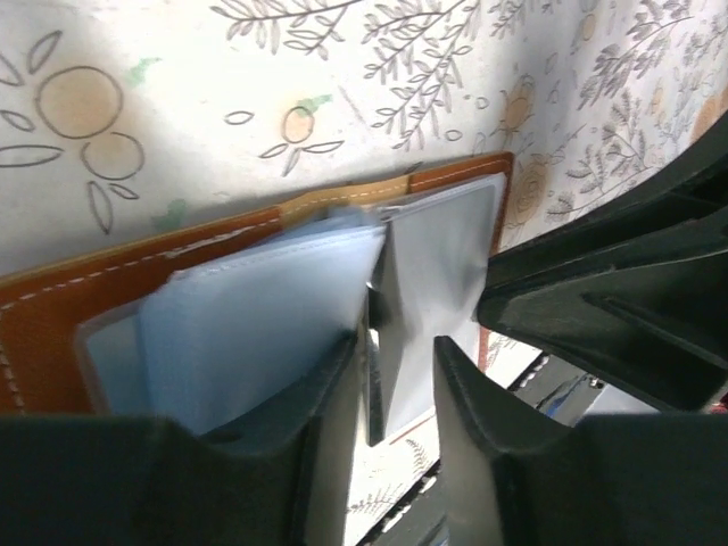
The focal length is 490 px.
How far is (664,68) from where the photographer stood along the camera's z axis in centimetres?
23.9

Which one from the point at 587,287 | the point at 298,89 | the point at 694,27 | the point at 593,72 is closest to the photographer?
the point at 298,89

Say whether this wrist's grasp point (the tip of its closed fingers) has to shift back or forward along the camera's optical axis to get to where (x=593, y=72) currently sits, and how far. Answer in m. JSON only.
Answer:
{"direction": "forward", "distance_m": 0.044}

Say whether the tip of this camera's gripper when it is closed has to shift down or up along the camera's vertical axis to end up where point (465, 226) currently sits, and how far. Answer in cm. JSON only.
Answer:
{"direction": "up", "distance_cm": 3.5}

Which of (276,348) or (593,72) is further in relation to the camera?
(593,72)

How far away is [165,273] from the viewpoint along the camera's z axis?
10.2 centimetres

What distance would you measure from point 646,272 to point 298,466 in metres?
0.12

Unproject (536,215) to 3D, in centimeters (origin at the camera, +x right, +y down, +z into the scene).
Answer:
(7.5, -2.5, 20.6)

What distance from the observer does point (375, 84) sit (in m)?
0.12

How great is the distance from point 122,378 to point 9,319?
2.1 cm

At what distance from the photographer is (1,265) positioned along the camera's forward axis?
8.7 cm

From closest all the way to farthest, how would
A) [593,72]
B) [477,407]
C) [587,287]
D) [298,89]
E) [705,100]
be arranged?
[477,407] → [298,89] → [587,287] → [593,72] → [705,100]

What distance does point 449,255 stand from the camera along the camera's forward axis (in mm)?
154

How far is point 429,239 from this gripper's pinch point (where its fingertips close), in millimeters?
32

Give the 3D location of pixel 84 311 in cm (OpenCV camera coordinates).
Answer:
(-5.1, 0.7, 9.4)

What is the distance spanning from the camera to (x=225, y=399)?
0.351ft

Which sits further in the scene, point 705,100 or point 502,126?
point 705,100

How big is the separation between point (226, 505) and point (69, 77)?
73 millimetres

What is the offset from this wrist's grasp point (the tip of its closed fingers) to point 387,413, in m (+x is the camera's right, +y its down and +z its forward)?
(-0.002, 0.028, 0.018)

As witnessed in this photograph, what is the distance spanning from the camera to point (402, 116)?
133 mm

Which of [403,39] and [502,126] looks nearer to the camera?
[403,39]

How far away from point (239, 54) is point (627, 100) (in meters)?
0.20

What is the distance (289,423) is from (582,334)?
113 millimetres

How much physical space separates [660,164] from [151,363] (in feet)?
1.00

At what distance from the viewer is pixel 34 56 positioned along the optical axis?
7.9 cm

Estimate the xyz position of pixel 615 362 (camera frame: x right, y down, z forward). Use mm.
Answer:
(85, 30, 157)

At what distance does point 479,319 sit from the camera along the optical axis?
159mm
